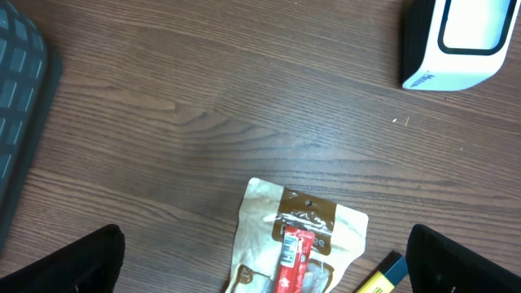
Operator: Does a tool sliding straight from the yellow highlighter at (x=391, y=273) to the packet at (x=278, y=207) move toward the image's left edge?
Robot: Yes
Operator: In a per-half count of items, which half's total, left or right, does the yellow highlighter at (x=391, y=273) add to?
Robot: Right
